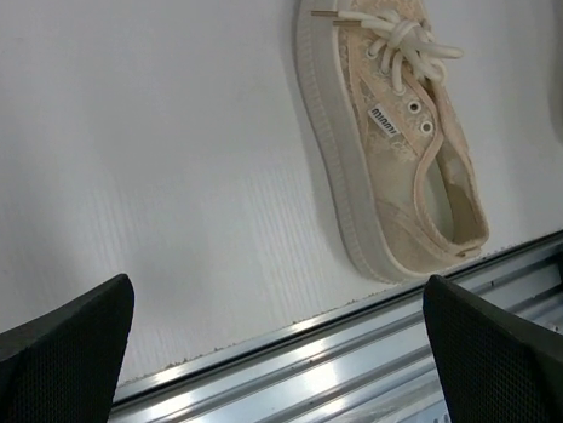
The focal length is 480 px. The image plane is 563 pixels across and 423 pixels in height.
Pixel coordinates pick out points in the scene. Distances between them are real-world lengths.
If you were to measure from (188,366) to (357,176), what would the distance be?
172 millimetres

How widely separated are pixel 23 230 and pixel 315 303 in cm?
19.8

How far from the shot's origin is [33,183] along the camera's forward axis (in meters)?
0.283

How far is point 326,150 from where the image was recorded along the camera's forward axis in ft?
1.161

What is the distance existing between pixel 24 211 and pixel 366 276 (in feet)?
0.783

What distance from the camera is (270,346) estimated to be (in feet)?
1.096

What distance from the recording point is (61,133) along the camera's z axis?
0.954ft

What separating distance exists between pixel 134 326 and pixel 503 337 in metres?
0.250

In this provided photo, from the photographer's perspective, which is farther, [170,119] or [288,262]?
[288,262]

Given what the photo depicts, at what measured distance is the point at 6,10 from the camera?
0.933 ft

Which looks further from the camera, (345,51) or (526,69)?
(526,69)

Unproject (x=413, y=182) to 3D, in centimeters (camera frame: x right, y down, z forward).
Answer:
(8.5, -1.8, 30.5)

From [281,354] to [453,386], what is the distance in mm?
225

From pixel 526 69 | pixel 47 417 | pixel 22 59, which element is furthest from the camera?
pixel 526 69

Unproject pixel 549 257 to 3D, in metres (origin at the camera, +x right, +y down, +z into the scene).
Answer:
(0.259, 0.045, 0.452)

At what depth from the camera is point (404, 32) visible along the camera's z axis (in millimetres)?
301

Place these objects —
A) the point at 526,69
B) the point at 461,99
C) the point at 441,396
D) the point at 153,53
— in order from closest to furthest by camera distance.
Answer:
the point at 153,53, the point at 441,396, the point at 461,99, the point at 526,69

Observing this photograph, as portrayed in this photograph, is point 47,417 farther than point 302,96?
No

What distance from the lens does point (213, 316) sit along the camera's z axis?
0.319m

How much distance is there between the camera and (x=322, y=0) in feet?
1.080

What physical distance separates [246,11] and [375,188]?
0.157 metres

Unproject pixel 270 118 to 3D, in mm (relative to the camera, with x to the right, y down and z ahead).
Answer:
(-8, -67, 346)

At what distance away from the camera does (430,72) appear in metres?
0.297
